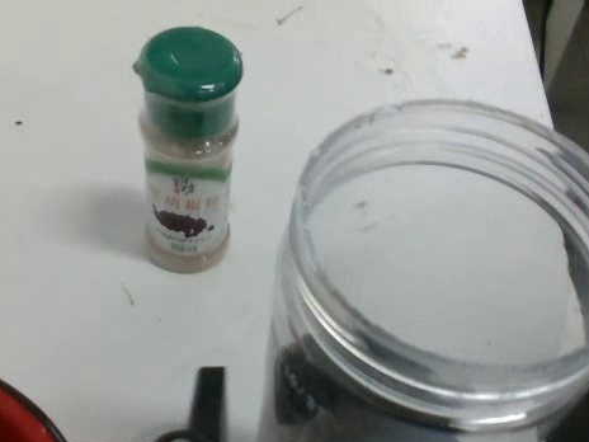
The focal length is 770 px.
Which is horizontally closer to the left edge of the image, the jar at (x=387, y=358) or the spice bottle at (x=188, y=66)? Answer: The spice bottle.
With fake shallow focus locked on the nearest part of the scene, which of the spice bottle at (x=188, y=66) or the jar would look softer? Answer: The spice bottle.
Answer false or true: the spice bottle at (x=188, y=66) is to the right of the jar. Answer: False.
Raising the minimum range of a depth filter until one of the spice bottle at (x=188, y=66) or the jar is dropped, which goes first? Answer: The jar.
